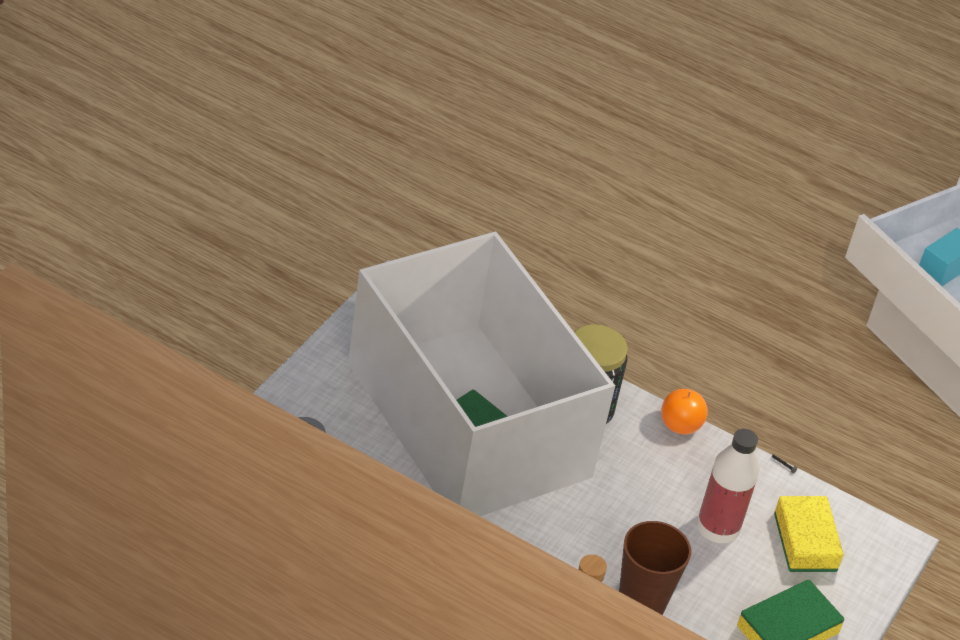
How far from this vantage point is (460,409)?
102.82 inches

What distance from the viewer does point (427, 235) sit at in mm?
4053

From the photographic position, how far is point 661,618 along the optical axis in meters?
1.930

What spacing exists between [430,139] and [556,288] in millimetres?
458

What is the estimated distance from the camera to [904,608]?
3553 millimetres

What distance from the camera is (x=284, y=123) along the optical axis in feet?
13.886

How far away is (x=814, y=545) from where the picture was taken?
2.710 m

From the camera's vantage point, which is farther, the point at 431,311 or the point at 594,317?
the point at 594,317

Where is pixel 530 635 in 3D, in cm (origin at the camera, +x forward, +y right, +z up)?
(201.6, 4.7, -29.1)

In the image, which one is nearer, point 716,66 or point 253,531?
point 253,531

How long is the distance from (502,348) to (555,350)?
5.88 inches

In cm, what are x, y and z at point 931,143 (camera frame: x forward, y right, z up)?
(444.7, 91.9, 35.9)

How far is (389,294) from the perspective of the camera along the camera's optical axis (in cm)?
281.8

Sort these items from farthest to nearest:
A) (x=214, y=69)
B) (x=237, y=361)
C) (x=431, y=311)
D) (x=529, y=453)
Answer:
(x=214, y=69) → (x=237, y=361) → (x=431, y=311) → (x=529, y=453)

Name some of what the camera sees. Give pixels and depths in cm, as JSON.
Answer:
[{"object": "bottle", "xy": [730, 489], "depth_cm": 267.0}]

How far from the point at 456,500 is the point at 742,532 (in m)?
0.370

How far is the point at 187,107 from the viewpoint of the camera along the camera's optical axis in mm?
4230

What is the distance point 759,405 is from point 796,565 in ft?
3.772
